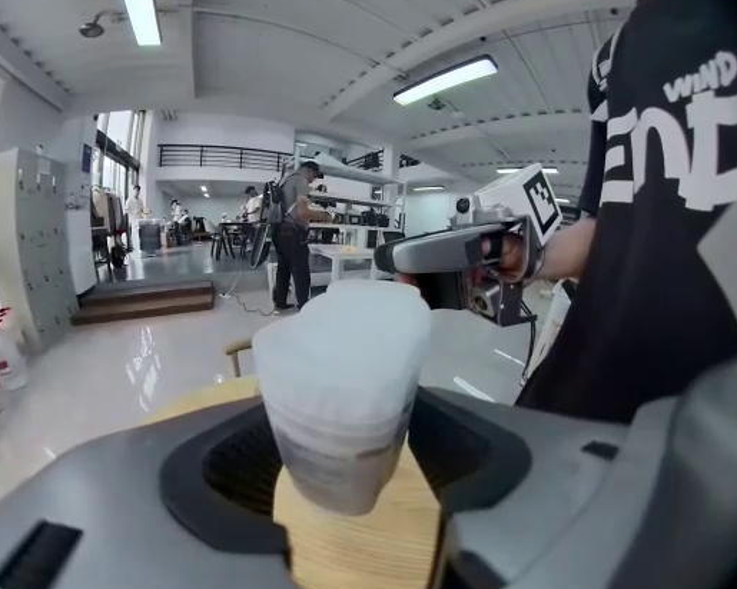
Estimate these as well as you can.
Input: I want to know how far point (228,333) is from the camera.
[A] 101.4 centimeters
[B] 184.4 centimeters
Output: B
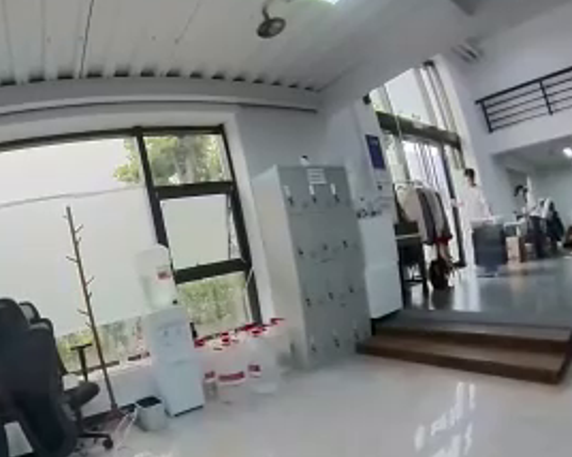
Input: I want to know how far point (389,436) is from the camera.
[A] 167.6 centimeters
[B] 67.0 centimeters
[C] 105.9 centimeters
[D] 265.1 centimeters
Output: A
